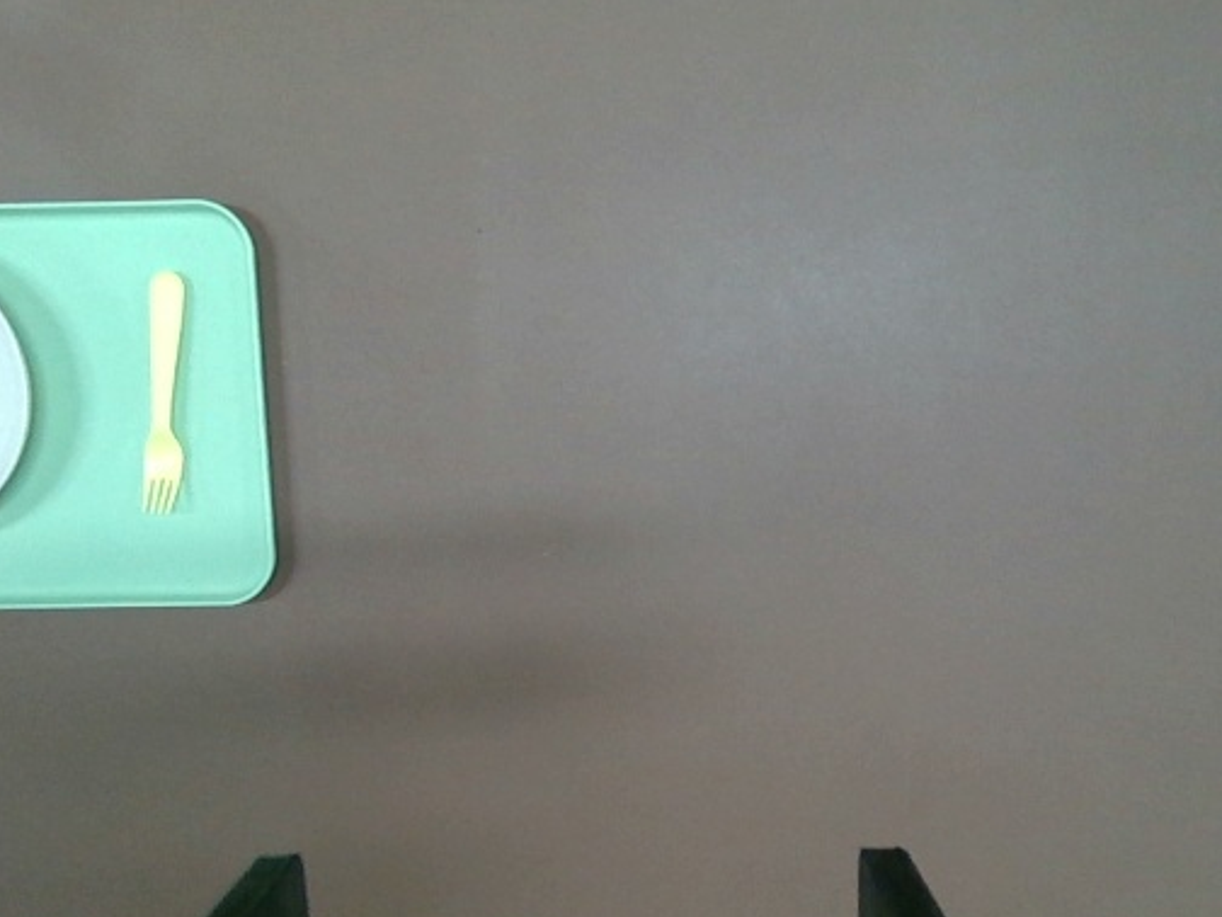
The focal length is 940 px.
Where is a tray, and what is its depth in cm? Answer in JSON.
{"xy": [66, 537], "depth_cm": 63.1}
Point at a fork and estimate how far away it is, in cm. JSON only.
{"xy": [163, 452], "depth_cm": 62.3}
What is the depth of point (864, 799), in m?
0.659
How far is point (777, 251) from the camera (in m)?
0.609
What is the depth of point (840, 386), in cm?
62.0
